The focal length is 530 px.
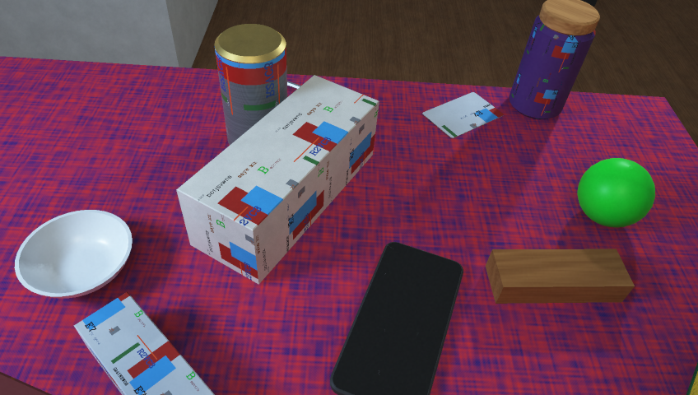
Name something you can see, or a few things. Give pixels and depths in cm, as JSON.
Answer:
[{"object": "ball", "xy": [616, 192], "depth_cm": 47.8}, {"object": "box", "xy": [278, 177], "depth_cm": 43.9}, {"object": "can", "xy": [250, 75], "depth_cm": 48.2}, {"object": "bowl", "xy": [73, 253], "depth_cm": 45.7}]

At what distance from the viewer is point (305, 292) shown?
0.45 meters

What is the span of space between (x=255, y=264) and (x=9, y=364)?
0.19 metres

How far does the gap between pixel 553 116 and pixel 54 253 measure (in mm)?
546

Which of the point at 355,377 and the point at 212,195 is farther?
the point at 212,195

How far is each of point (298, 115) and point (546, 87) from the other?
0.29 metres

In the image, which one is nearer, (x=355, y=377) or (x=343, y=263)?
(x=355, y=377)

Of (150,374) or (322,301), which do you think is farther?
(322,301)

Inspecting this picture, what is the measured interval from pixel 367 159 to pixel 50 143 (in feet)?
1.10

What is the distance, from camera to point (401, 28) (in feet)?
6.64

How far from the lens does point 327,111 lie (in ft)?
1.65

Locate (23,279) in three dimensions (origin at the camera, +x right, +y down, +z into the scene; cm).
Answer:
(-25.3, 6.4, 41.1)

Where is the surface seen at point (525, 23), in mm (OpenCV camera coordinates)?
(705, -695, 2110)

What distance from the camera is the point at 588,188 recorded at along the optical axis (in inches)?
19.54

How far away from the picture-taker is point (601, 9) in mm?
2234

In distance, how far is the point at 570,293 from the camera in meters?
0.45

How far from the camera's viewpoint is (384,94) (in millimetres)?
652

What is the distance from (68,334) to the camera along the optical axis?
410 millimetres
